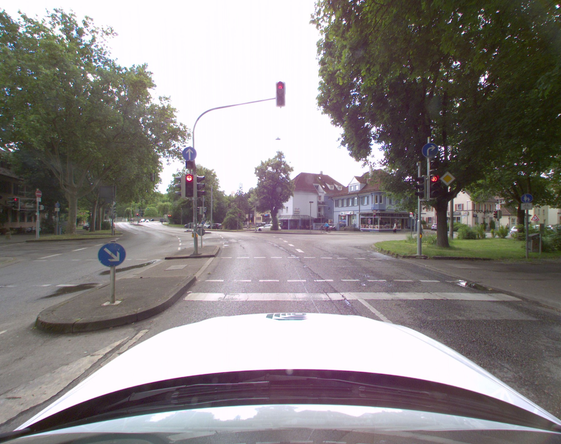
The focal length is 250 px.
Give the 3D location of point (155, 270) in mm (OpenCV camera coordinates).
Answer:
(-3907, 1502, 7780)

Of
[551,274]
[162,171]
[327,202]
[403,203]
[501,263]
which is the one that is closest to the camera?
[551,274]

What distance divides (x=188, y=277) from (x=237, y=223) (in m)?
38.1

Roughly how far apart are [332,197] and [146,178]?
36.3 m

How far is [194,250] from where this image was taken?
12.1m

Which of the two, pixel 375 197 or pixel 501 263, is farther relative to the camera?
pixel 375 197

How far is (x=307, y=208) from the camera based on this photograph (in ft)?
191

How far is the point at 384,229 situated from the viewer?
1697 inches

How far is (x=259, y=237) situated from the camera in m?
23.0

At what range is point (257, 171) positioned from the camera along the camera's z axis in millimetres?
36080

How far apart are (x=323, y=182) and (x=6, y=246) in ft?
185

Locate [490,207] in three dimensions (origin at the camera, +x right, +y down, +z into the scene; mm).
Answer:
(44252, -2991, 51510)

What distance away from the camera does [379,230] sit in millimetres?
42830

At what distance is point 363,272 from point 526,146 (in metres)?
7.77

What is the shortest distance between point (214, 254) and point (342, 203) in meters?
44.6

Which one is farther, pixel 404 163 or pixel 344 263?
pixel 404 163

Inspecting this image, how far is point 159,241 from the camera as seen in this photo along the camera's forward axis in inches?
768

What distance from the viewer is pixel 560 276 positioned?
22.9 ft

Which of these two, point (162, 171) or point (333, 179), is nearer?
point (162, 171)

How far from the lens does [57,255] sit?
12.4 metres

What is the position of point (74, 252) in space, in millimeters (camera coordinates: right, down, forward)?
(-10839, 1600, 13098)

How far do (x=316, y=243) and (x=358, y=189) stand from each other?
111 feet

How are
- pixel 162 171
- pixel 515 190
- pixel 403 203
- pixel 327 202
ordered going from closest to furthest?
pixel 403 203 < pixel 515 190 < pixel 162 171 < pixel 327 202
